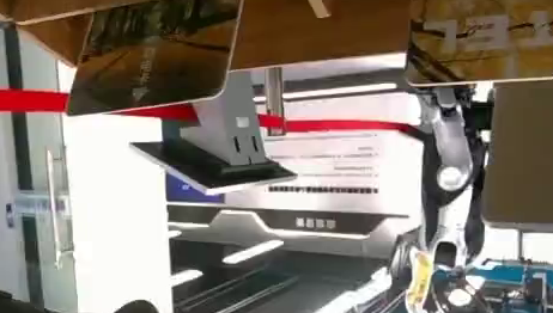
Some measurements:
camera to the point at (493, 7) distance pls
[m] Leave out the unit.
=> 0.12
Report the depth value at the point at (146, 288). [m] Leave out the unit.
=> 3.83
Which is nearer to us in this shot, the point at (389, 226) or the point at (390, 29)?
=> point at (390, 29)
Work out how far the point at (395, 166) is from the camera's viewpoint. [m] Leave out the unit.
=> 7.53
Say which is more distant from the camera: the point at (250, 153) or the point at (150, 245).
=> point at (150, 245)
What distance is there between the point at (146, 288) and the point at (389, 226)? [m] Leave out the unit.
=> 4.53
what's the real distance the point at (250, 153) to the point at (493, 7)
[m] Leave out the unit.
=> 1.43
